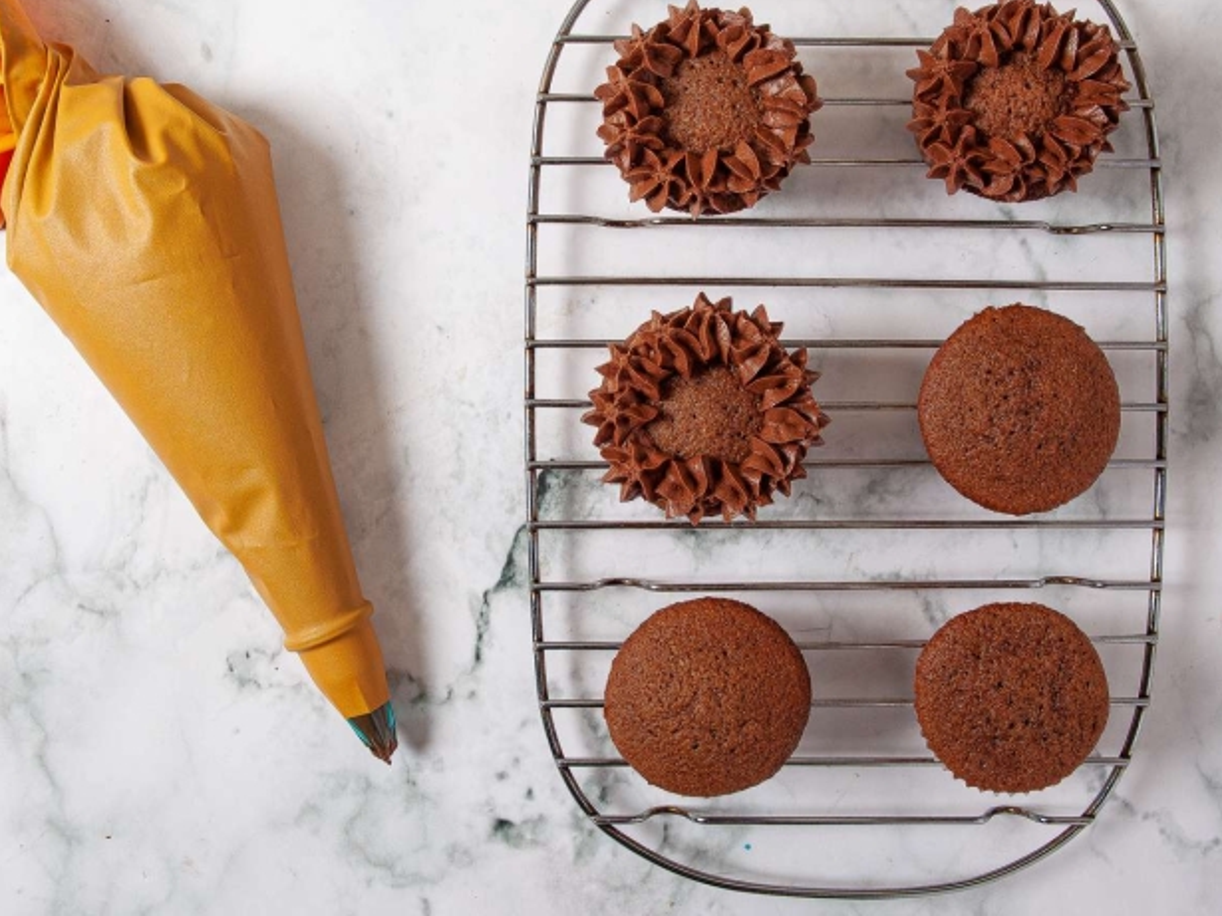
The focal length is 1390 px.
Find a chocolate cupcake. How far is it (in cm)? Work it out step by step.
Pixel: (706, 412)
Edge pixels: (585, 422), (813, 398)
Apparent size = √((813 - 585)² + (422 - 398)²) = 229 px
Actual size ≈ 7.0 cm
Depth = focal length · actual size / apparent size = 1390 · 7.0 / 229 = 42.5 cm
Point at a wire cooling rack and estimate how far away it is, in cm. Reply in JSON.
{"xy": [819, 527], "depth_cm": 46.0}
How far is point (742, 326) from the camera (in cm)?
42.6
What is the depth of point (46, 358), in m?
0.477
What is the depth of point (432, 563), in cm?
47.8
